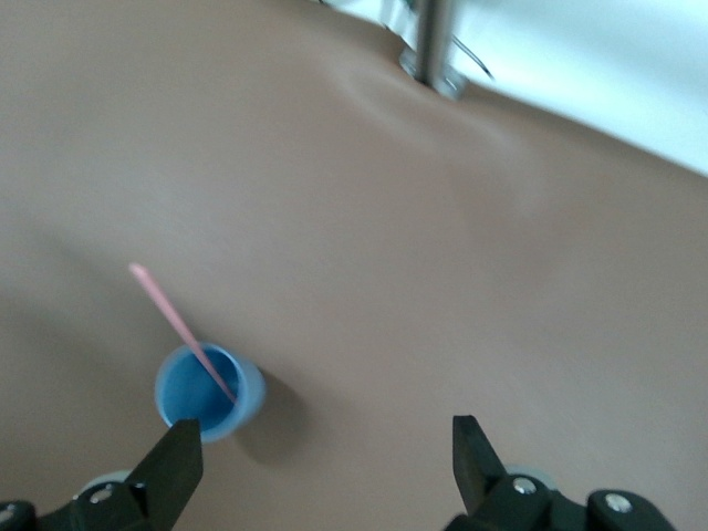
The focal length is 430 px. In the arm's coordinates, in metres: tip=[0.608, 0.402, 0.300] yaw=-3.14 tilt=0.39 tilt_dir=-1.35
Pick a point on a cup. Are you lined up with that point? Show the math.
Cup: pixel (208, 389)
Where the gripper would land: (370, 397)
Error right in the picture ≈ -0.164 m
Error up in the picture ≈ 0.010 m
Picture right, in the arm's axes = (cos(yaw), sin(yaw)) = (cos(-3.14), sin(-3.14)) = (-1.000, -0.002)
Picture up, in the arm's axes = (-sin(yaw), cos(yaw)) = (0.002, -1.000)
Move = error right × picture right + error up × picture up = -0.164 × (-1.000, -0.002) + 0.010 × (0.002, -1.000) = (0.164, -0.010) m
Goal = tip + move = (0.608, 0.402) + (0.164, -0.010) = (0.772, 0.392) m
Distance to move = √(0.164² + (-0.010)²) = 0.164 m
Lined up (within 0.02 m)? 0.164 ≥ 0.02, so no
